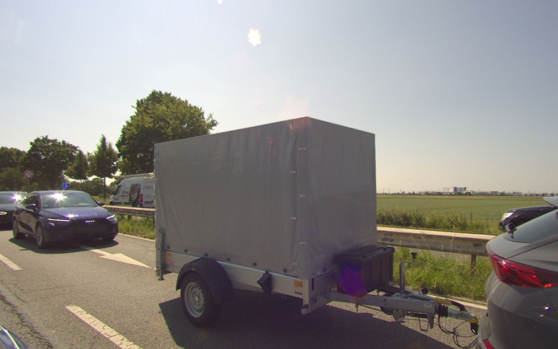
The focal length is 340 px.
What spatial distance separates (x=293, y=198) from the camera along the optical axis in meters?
2.94

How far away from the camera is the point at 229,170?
355 centimetres

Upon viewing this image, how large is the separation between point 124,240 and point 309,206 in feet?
28.4

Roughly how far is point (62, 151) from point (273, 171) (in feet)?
244

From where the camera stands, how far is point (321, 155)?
2966mm

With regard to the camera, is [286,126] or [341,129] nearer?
[286,126]

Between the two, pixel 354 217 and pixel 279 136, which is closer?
pixel 279 136

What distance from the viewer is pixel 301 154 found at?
2894 mm

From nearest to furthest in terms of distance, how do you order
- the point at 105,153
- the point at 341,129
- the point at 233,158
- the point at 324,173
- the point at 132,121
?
the point at 324,173 → the point at 341,129 → the point at 233,158 → the point at 132,121 → the point at 105,153

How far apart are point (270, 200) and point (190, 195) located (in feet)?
4.29

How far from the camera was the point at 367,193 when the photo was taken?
143 inches

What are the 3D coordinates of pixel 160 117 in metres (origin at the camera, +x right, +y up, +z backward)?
(-11.64, 5.47, -33.46)

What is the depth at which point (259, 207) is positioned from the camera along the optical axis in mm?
3173

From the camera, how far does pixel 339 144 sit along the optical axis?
326 cm

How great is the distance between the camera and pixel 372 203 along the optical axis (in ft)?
12.1

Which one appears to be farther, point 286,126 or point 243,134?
point 243,134

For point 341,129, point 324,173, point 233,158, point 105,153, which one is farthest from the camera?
point 105,153

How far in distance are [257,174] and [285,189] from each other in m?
0.38

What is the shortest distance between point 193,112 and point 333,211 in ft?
107

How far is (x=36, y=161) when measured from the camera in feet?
210

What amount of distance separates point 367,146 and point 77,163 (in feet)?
223

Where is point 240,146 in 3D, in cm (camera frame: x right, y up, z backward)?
(-39, 27, -339)

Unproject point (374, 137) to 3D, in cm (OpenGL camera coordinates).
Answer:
(108, 41, -379)
